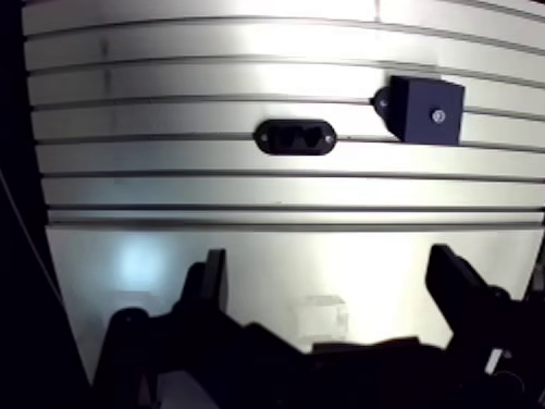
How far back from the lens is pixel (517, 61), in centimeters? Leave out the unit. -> 49.7
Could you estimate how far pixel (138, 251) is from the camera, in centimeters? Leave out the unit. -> 57.4
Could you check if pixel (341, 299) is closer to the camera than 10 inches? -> no
